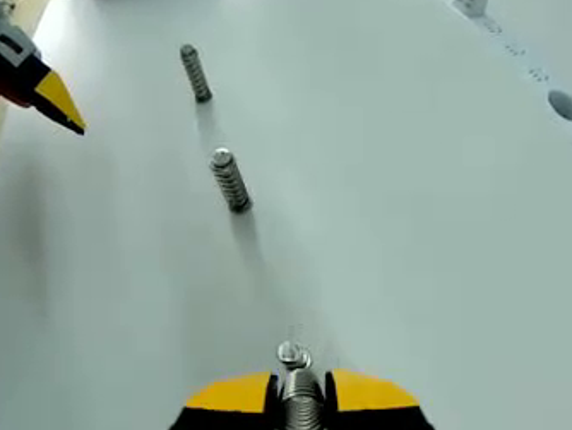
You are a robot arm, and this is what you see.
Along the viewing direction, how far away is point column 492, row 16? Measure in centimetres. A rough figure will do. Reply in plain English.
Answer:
In camera coordinates, point column 492, row 16 has a depth of 34 centimetres.
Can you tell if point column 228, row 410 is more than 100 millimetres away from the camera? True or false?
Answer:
false
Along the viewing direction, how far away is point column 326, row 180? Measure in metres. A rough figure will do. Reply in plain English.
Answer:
In camera coordinates, point column 326, row 180 has a depth of 0.26 metres.
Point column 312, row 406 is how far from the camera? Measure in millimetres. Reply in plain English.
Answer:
Point column 312, row 406 appears at a camera distance of 99 millimetres.
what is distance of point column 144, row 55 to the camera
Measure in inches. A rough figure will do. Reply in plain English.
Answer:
The depth of point column 144, row 55 is 14 inches.
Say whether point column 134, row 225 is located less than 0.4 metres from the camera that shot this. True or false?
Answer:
true
